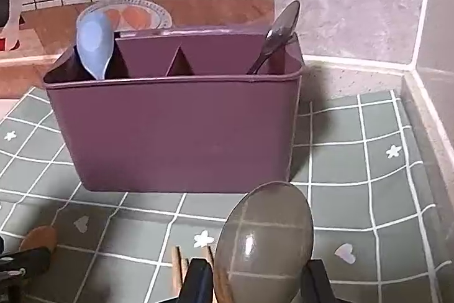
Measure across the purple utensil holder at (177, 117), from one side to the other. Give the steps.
Actual size ≈ 13.3 cm
Edge pixels: (172, 31), (177, 192)
Apparent size = sqrt((177 - 172)^2 + (192 - 31)^2) = 161 px
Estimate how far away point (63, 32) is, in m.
0.392
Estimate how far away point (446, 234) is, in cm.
22.9
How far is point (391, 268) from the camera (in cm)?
24.3
